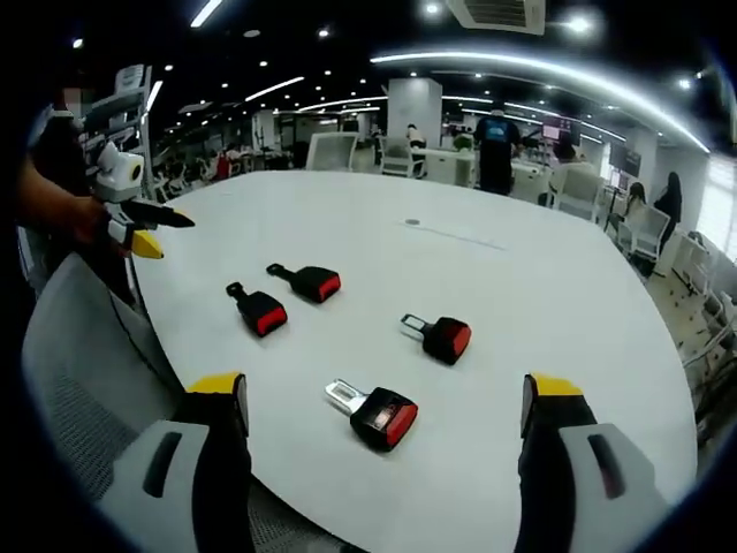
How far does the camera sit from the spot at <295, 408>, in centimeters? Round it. It's 21 centimeters away.
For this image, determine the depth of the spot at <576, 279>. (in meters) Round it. Roughly 0.45 meters from the viewpoint.
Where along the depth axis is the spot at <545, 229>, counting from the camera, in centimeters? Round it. 74 centimeters, roughly.
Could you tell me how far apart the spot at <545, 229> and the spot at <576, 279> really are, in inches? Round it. 14 inches or so.
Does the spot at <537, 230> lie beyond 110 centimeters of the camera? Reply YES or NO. NO
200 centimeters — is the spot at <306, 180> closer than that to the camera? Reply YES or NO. YES
